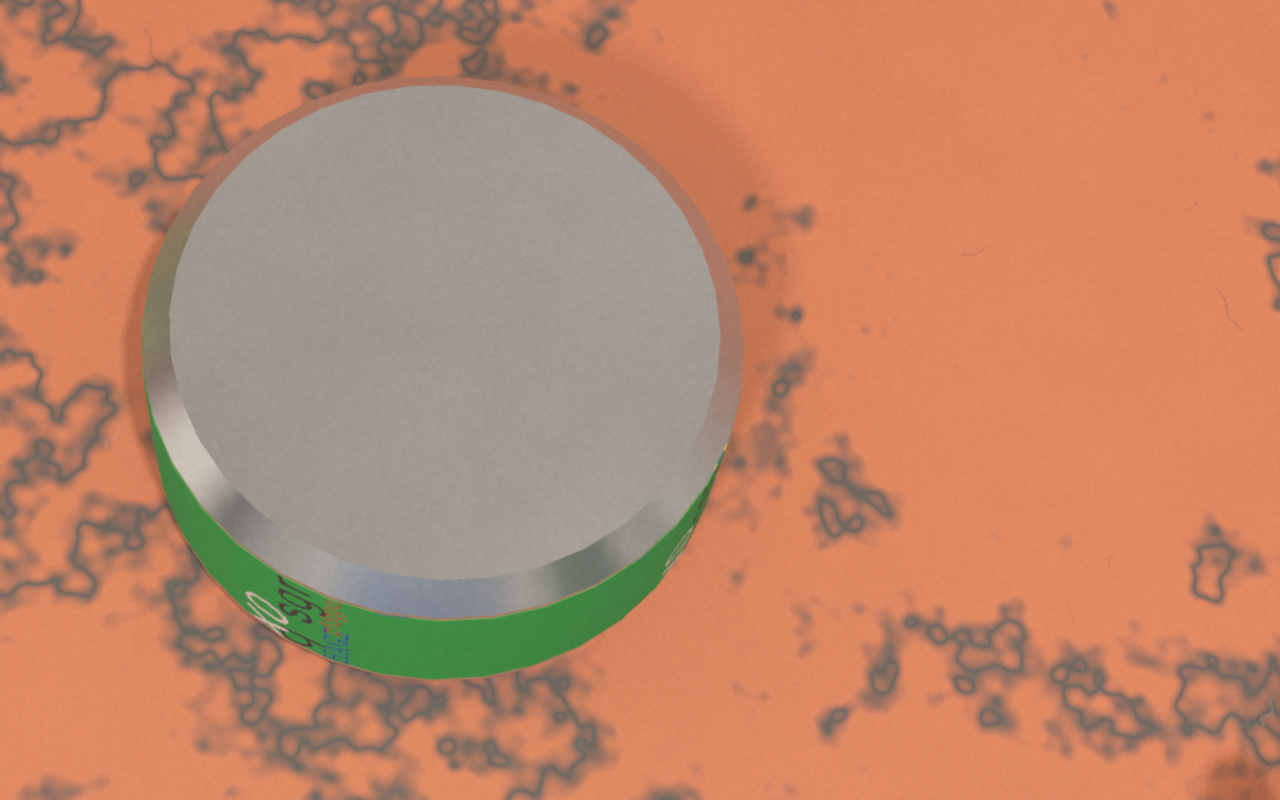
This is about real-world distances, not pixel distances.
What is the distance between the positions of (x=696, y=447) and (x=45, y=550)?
0.322 feet

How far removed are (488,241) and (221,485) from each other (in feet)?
0.172

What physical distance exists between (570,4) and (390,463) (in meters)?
0.108

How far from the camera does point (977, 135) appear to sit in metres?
0.422

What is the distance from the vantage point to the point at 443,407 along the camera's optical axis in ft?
1.157

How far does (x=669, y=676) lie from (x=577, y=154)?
0.078 meters

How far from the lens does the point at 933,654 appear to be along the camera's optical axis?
38.3 centimetres

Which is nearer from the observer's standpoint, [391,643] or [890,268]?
[391,643]

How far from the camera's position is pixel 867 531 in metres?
0.390

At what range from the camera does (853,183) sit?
1.363 feet

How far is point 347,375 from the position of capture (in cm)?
35.3

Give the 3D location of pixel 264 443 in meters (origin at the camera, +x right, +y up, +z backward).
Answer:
(-0.051, -0.006, -0.348)

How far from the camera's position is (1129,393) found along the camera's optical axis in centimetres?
40.5

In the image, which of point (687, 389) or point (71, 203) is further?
point (71, 203)

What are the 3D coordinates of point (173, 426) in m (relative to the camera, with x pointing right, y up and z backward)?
(-0.064, -0.004, -0.349)

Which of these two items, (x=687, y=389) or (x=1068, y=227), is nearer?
(x=687, y=389)

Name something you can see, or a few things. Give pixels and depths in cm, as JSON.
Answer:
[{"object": "can", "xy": [439, 375], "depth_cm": 35.5}]

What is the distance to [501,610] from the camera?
13.59 inches
